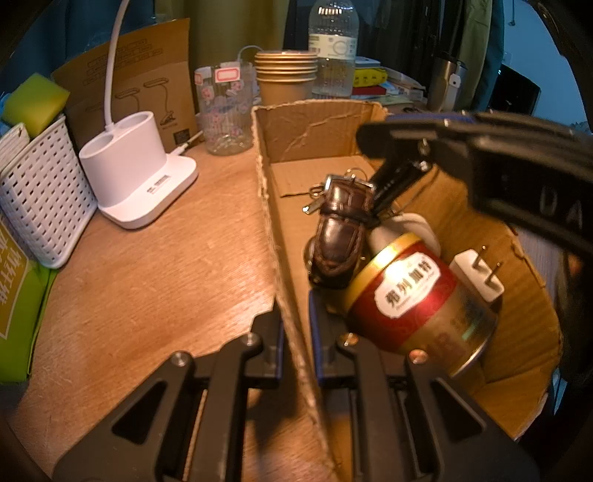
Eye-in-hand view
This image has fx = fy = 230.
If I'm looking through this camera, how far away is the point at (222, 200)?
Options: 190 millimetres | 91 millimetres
190 millimetres

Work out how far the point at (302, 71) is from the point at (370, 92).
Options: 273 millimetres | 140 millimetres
273 millimetres

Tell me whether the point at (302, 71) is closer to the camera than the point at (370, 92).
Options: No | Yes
Yes

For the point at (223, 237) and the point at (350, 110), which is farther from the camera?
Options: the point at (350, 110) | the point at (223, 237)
the point at (350, 110)

